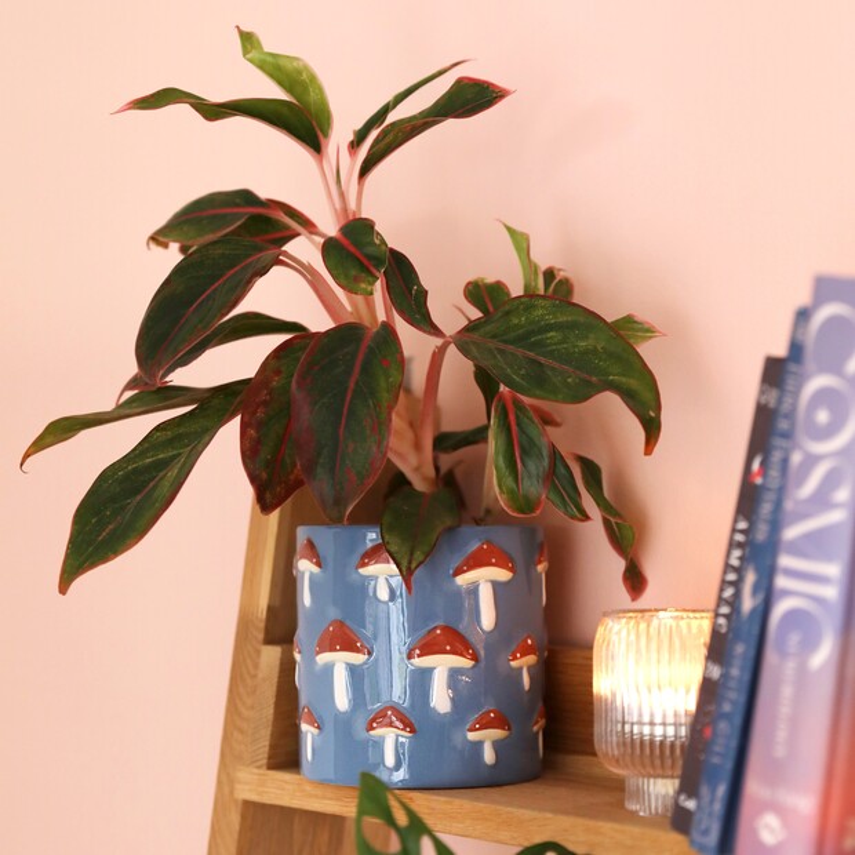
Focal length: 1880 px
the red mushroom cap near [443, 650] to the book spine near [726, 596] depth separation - 0.17 m.
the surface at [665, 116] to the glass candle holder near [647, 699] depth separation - 0.15 m.
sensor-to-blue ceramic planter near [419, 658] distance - 0.95 m.
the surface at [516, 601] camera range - 0.97 m.
